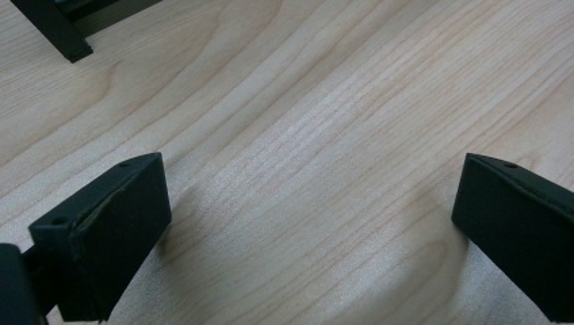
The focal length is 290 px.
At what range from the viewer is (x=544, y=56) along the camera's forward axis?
0.124 m

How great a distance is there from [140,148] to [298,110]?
58 millimetres

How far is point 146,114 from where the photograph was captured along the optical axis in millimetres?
108

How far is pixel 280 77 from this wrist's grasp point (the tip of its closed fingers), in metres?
0.038

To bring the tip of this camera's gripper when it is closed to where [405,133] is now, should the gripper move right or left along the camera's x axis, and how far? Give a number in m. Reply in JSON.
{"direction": "right", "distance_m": 0.033}

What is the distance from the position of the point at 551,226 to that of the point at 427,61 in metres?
0.084

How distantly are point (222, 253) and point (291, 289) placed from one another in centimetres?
2.3

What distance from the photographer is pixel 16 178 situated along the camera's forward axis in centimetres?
9.7

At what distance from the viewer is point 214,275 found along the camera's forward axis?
0.283ft

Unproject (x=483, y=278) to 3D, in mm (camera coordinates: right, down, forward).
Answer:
(59, 34, 87)

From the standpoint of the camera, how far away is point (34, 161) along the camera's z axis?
0.327 ft

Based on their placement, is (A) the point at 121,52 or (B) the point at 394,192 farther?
(A) the point at 121,52

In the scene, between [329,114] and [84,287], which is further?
[329,114]

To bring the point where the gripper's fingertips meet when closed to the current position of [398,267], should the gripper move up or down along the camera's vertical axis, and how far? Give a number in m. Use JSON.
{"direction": "down", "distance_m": 0.029}

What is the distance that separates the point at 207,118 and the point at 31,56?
0.264ft

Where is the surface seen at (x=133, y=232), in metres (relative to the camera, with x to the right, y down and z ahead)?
(-0.037, 0.017, 0.070)

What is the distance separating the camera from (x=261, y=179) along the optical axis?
9.8 centimetres

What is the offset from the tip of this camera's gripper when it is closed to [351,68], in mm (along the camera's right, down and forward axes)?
(16, -40, 6)

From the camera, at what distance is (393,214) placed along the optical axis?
0.094 meters

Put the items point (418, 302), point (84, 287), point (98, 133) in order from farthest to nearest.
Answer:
point (98, 133) → point (418, 302) → point (84, 287)

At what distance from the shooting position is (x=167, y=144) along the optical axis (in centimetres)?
10.3

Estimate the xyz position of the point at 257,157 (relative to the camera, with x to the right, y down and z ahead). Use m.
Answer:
(-0.010, -0.002, 0.102)

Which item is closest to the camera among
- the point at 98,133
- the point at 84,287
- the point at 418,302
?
the point at 84,287

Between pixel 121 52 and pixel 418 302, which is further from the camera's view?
pixel 121 52

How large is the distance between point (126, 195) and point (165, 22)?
0.093m

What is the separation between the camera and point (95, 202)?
6.0 centimetres
